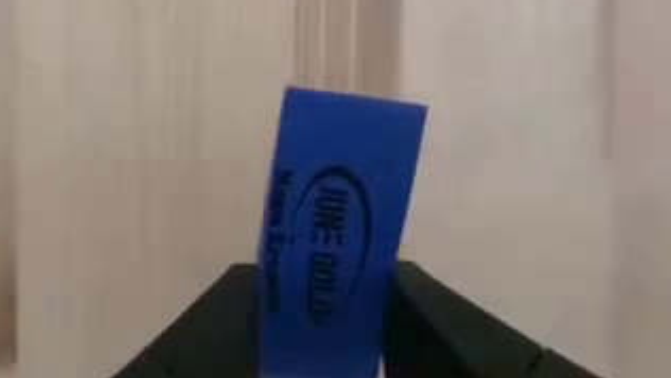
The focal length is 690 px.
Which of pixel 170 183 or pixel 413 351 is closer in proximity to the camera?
pixel 413 351

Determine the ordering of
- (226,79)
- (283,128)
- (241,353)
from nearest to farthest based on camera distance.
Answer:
(241,353)
(283,128)
(226,79)

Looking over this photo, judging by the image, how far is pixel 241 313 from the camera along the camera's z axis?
0.277 ft

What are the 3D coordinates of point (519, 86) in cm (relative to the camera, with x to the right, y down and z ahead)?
(4.1, -2.3, 16.1)

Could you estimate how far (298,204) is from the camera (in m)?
0.099

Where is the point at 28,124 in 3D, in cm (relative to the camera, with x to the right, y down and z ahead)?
(-7.6, -1.6, 16.1)

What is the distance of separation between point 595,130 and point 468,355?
101 millimetres

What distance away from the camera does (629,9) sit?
0.160 meters

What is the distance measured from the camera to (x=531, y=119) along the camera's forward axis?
0.530ft

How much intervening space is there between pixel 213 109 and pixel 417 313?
90mm

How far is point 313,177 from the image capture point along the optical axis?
0.098 metres

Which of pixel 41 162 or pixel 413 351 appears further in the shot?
pixel 41 162

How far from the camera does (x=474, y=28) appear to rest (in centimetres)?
16.0

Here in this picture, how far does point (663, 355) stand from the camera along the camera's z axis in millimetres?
164

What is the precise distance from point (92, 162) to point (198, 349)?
10.1cm

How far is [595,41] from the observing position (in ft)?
0.527

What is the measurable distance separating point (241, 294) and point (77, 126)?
9.1 cm

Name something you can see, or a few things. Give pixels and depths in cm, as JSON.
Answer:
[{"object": "small blue eraser", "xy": [330, 268], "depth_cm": 10.1}]
